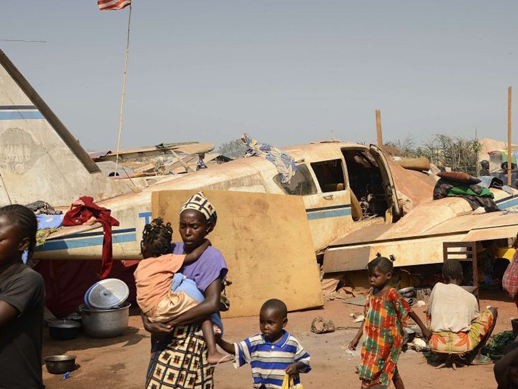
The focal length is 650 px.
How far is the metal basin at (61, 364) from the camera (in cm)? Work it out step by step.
Opposite edges: (45, 366), (76, 363)
Real span ≈ 36.4 cm
Apparent span = √((76 - 45)² + (366 - 363)²) = 31 px
Distance = focal length · real span / apparent span = 650 · 36.4 / 31 = 763.2 cm
